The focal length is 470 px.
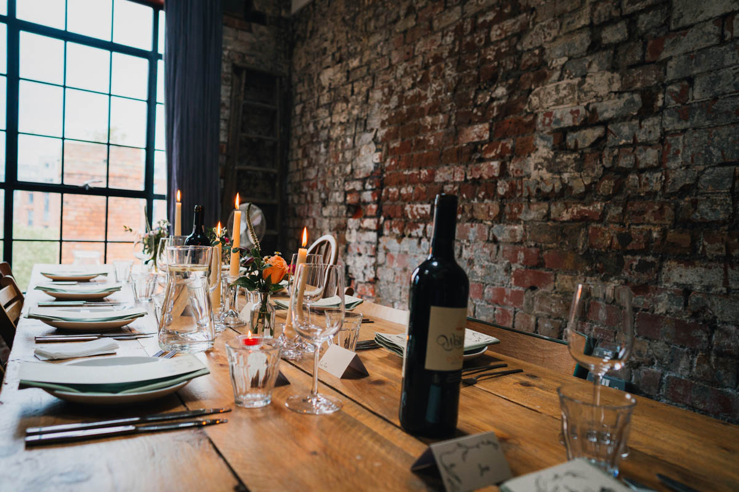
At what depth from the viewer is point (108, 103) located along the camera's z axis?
390cm

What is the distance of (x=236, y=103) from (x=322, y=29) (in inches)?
39.3

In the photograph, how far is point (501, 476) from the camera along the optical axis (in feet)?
1.83

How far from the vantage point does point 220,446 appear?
60 cm

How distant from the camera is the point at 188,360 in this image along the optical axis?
32.6 inches

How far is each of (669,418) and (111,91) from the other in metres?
4.40

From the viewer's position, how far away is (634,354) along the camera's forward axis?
1782 millimetres

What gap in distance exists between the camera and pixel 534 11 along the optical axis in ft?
7.30

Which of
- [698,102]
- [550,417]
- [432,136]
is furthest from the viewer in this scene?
[432,136]

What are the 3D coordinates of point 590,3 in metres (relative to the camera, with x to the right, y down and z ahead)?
(0.94, -1.03, 1.99)

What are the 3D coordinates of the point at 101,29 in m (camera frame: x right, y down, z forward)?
(-2.21, -1.79, 3.86)

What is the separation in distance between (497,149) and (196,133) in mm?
2686

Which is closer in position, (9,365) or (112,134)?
(9,365)

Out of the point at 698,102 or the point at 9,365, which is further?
the point at 698,102

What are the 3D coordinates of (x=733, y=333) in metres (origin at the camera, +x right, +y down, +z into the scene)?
(1.19, 0.29, 1.53)

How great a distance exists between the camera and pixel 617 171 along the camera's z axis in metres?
1.87

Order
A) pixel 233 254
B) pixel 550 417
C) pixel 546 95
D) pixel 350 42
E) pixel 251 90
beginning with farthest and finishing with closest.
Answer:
1. pixel 251 90
2. pixel 350 42
3. pixel 546 95
4. pixel 233 254
5. pixel 550 417

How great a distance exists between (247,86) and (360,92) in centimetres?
137

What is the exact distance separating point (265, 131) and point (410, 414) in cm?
413

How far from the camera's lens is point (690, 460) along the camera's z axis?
2.08 ft

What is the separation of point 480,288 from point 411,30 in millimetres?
1726

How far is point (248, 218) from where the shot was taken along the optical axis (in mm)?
1140
